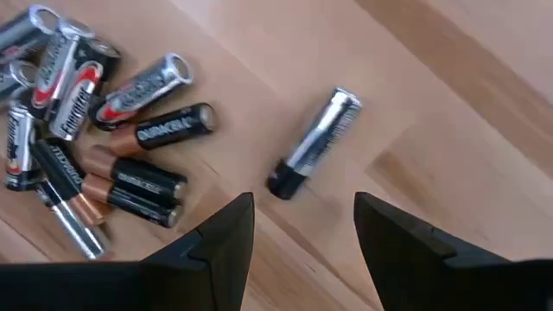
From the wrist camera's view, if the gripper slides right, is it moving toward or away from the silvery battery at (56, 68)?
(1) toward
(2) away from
(2)
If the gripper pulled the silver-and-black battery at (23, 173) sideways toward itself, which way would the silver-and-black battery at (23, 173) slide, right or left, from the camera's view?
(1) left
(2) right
(2)
